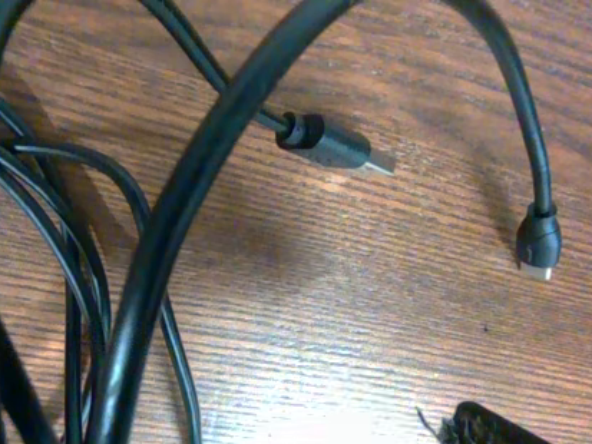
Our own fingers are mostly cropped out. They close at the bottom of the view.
Along the approach vector, what's the offset from the TCP to the small dark plug located at (538, 231)? Use centimetres. Just the number. -> 5.0
How far apart sideways are the gripper tips and the small dark plug located at (538, 231), and in what direction? Use centimetres. -> right by 8.6
fingertips to the black USB plug located at (314, 138) under 3 cm? Return a boolean. -> false
In the robot's wrist image, does the tool tip move up or down to aim at the small dark plug located at (538, 231)? -> up
